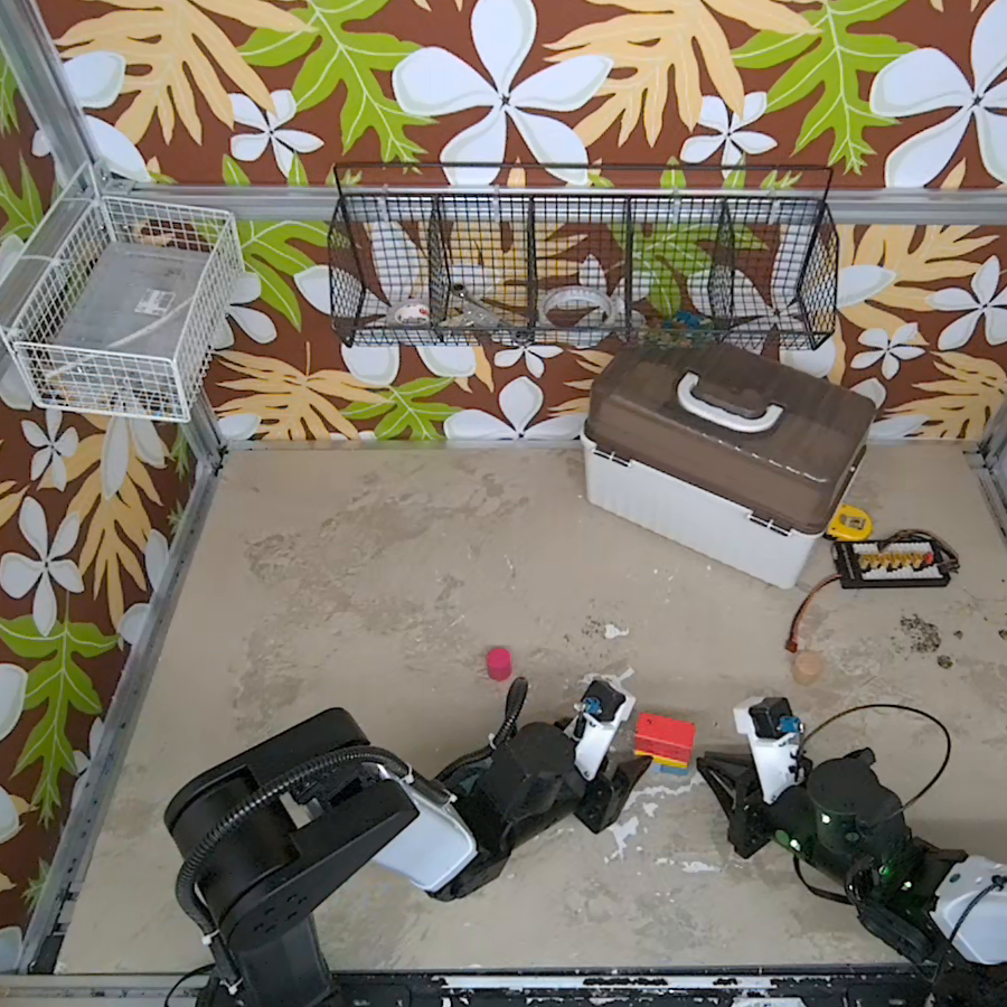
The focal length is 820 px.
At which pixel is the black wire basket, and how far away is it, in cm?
(440, 254), 98.5 cm
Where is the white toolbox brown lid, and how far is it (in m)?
(734, 458), 0.964 m
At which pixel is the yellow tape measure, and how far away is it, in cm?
(850, 523), 111.2 cm
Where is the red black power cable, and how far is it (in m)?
(790, 645), 1.012 m
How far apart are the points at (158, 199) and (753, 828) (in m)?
0.927
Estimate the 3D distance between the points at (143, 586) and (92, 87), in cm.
58.8
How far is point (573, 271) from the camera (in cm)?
100.3
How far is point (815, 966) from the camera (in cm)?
79.9
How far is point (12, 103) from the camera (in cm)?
82.1
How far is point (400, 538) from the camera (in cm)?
111.8
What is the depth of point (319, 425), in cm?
123.9
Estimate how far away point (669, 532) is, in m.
1.089
